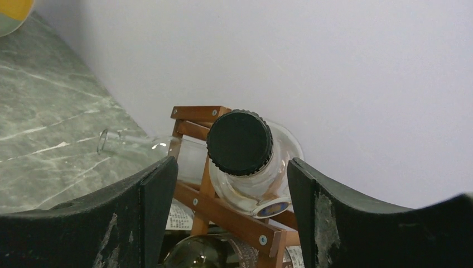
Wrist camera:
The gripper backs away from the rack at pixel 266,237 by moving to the left.
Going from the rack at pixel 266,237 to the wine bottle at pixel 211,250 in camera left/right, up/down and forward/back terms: 5cm left, 2cm down and 3cm forward.
